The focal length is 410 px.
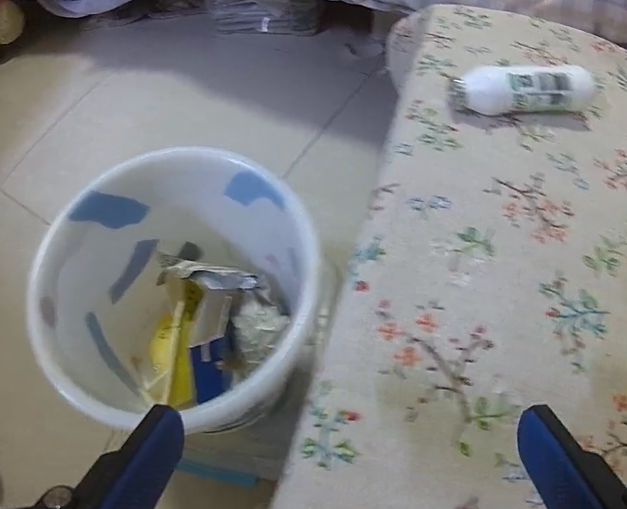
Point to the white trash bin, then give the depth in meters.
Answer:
[170,284], 0.349 meters

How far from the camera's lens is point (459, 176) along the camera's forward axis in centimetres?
24.1

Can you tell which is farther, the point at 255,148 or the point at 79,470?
the point at 255,148

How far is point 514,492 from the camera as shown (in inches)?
5.67

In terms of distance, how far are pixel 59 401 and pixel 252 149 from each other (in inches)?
19.89

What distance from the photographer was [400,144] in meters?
0.258

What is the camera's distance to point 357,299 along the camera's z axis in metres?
0.206

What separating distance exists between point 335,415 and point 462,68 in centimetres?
28.8

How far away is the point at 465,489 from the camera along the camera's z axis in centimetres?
14.8

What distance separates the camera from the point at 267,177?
0.849 feet

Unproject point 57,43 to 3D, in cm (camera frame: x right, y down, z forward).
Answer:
(-82.5, -69.1, 99.8)

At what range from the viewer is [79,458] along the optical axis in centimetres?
43.7

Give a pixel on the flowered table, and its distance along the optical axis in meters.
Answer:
[467, 290], 0.199 meters

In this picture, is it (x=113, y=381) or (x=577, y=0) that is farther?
(x=577, y=0)

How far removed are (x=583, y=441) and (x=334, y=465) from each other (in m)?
0.123

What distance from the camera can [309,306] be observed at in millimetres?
215

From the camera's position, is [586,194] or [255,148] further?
[255,148]

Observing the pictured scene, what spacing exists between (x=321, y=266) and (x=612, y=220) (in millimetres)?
193

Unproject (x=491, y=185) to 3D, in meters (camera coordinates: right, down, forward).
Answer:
(0.108, -0.044, 0.234)
